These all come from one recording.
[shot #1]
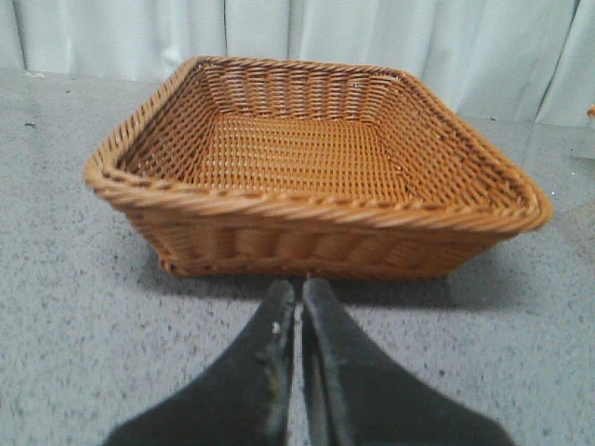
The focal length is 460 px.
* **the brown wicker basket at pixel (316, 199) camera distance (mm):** 217
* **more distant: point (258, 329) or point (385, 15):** point (385, 15)
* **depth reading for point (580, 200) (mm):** 415
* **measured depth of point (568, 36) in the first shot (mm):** 576
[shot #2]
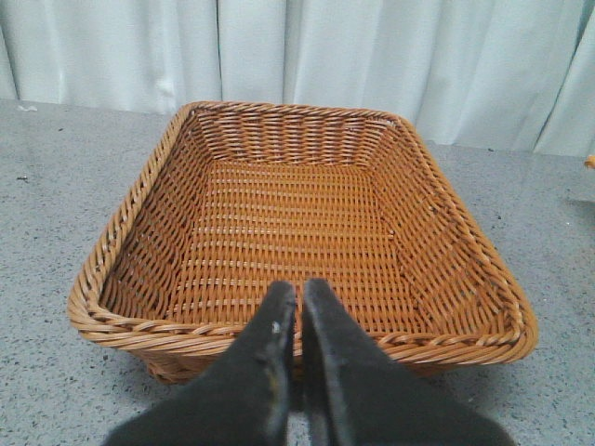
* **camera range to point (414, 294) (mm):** 327
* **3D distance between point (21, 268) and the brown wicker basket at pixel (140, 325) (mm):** 183
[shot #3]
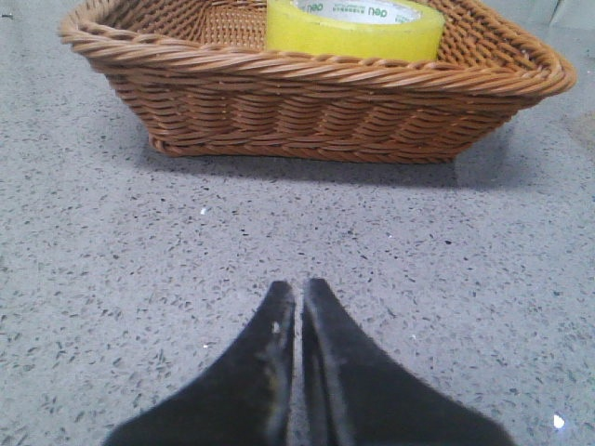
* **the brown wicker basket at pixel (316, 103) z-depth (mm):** 213
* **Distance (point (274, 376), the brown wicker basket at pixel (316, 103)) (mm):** 162
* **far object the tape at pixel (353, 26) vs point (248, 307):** tape at pixel (353, 26)
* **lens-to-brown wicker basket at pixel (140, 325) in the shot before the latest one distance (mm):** 210
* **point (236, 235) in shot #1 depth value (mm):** 232
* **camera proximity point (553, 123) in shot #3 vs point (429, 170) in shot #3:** point (429, 170) in shot #3
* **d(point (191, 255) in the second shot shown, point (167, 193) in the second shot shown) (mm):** 53
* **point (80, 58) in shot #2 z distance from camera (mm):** 591
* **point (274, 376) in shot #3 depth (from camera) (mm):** 68
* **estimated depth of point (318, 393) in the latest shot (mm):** 78
